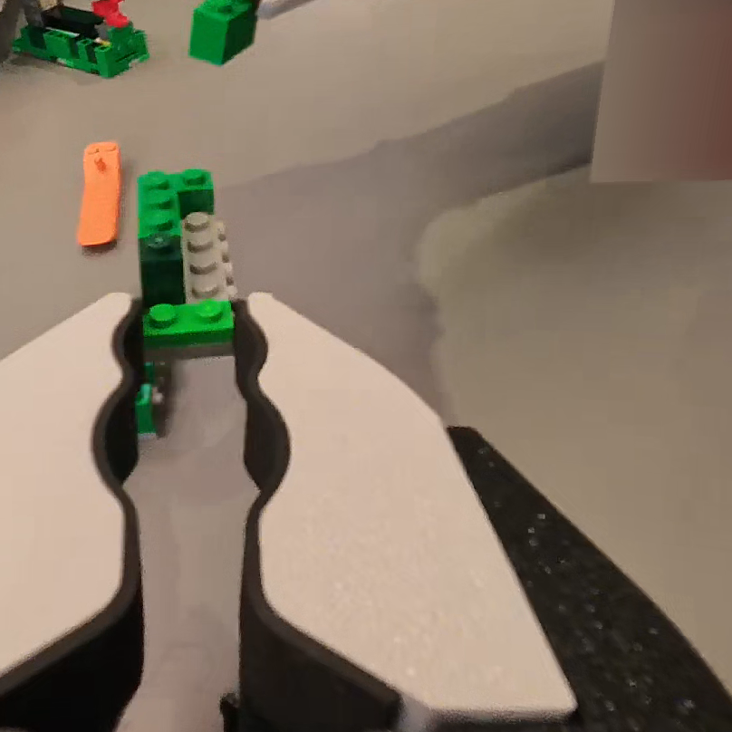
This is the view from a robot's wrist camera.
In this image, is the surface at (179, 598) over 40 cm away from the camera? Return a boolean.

False

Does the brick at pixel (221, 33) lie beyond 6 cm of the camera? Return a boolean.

True

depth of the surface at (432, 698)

6.7 cm.

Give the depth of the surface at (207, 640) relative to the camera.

16.9 cm.

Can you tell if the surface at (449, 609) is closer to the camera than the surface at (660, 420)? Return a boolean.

True

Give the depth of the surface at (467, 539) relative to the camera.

8.5 cm.

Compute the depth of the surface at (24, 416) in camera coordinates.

8.8 cm.

